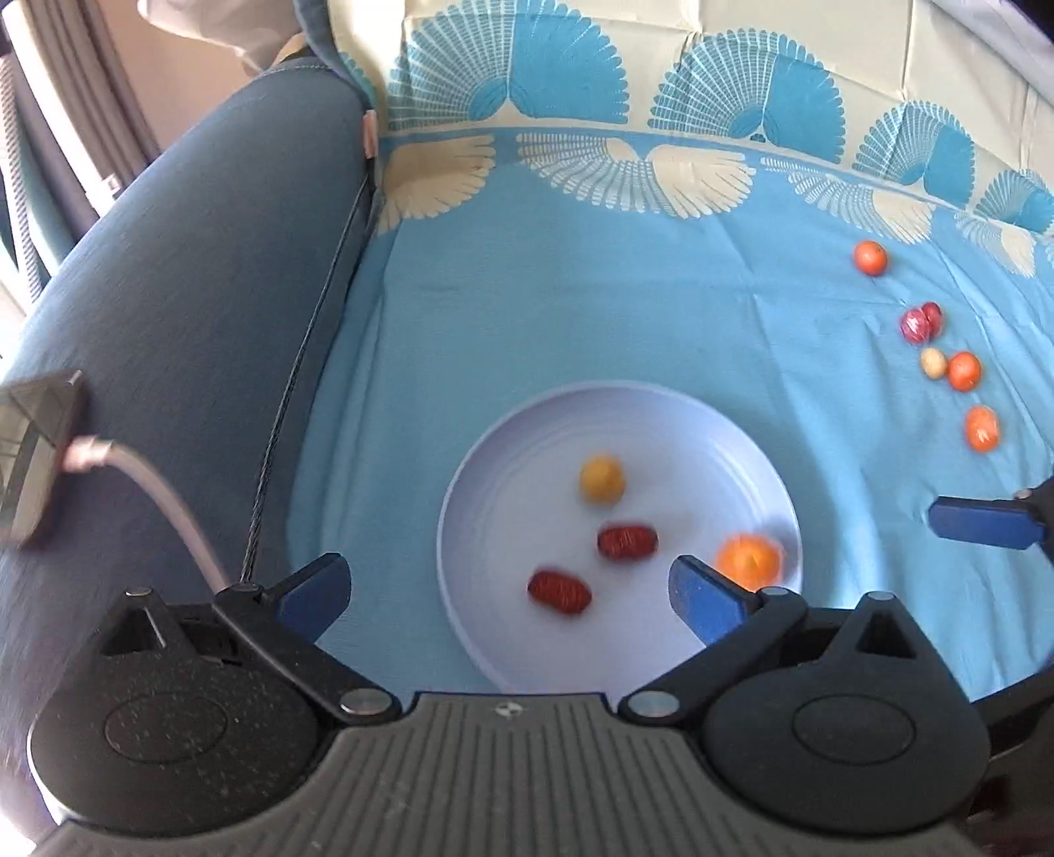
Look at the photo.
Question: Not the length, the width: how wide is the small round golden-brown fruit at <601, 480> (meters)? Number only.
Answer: 0.026

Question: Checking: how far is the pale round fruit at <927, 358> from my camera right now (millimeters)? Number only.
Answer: 309

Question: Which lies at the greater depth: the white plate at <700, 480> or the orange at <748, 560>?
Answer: white plate

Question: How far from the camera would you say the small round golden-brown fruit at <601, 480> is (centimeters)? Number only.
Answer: 26.9

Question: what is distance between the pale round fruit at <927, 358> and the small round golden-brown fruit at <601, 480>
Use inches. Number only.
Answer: 12.9

